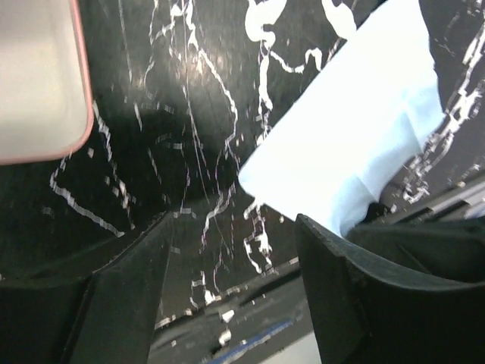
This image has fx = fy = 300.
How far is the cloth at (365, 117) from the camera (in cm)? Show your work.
Real span ≈ 14.0 cm
Edges: (284, 214), (428, 43)
Span in the image = √((428 − 284)² + (214 − 43)²) = 224 px
Distance from the camera = focal length × real span ÷ span in the image = 300 × 14.0 ÷ 224 = 18.8 cm
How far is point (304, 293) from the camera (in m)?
0.291
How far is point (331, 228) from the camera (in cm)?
23.0
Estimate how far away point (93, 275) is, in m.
0.071
